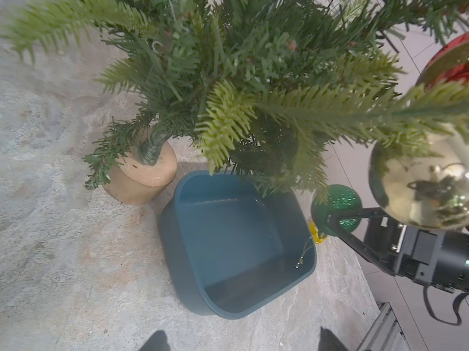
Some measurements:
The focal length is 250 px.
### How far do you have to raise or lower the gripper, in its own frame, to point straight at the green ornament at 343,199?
Move 0.050 metres down.

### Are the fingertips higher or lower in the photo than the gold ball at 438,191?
In the photo, the fingertips appear lower than the gold ball at 438,191.

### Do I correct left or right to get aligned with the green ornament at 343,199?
right

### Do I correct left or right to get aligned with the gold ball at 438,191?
right

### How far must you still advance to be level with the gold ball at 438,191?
Around 0.035 metres forward.

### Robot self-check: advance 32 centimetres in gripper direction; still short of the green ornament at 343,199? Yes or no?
no

